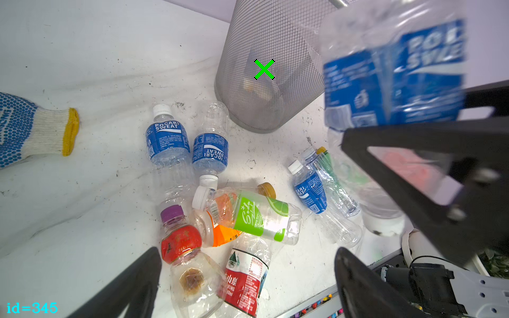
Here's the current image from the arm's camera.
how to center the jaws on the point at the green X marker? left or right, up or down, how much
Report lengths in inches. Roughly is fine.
1 to the right and 3 up
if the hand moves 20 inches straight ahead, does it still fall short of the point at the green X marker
No.
